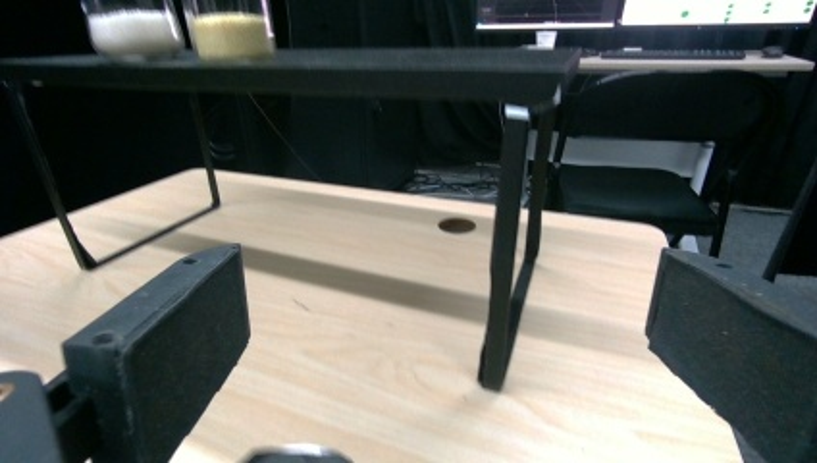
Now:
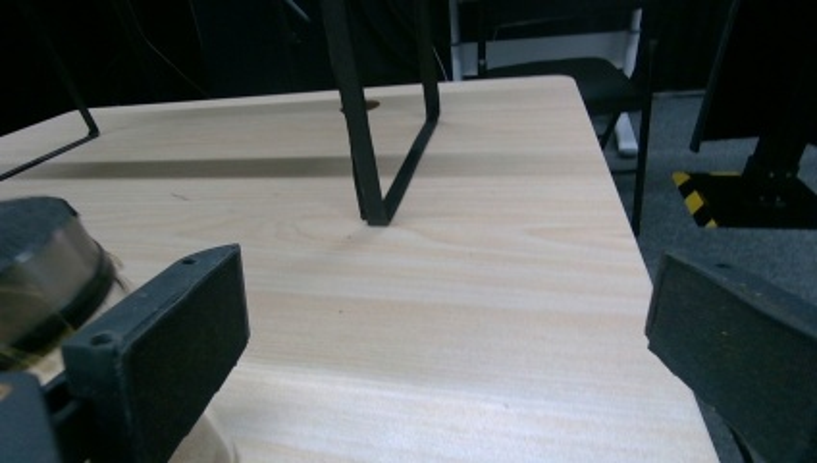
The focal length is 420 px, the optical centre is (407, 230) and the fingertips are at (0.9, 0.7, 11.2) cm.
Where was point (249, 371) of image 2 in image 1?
out of view
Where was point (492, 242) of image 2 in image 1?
[601, 438]
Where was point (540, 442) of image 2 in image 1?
out of view
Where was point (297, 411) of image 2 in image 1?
out of view
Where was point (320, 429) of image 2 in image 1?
out of view
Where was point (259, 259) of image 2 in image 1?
[383, 405]
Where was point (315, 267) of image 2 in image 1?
[436, 428]
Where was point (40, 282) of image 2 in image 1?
out of view
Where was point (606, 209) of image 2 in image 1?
[711, 422]
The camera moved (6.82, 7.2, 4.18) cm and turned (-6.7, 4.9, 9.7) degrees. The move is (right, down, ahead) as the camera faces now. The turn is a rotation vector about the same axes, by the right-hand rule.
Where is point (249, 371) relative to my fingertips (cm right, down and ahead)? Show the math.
In image 1: out of view, so can't triangulate
Depth by eye ≈ 18.7 cm
Right of the camera = (x - centre x) · depth / focal length = (249 - 407) · 18.7 / 420 = -7.0 cm
Down from the camera = (y - centre y) · depth / focal length = (371 - 230) · 18.7 / 420 = 6.3 cm
Offset = (right, down, depth) - fingertips = (-7.0, 6.3, 18.7) - (0.9, 0.7, 11.2) = (-7.9, 5.6, 7.5) cm
Between the fingers? no
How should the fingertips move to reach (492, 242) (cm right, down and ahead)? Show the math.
In image 1: (601, 438)
Lens distortion: small
With the camera's turn undone = (601, 438) rotated by (6.7, -4.9, -9.7) degrees = (577, 345)
Shift in y = 345 - 242 = 103 px
Pixels from centre = 345 - 230 = 115 px
Depth = (focal length · move down - pixels from centre · move ahead) / shift = (420 · 7.2 - 115 · 4.18) / 103 = (3024 - 480.7) / 103 = 2543.3 / 103 = 24.7 cm
Right of the camera = (x - centre x) · depth / focal length = (492 - 407) · 24.7 / 420 = 5.0 cm
Down from the camera = (y - centre y) · depth / focal length = (242 - 230) · 24.7 / 420 = 0.7 cm
Offset = (right, down, depth) - fingertips = (5.0, 0.7, 24.7) - (0.9, 0.7, 11.2) = (4.1, 0.0, 13.5) cm
Between the fingers? no
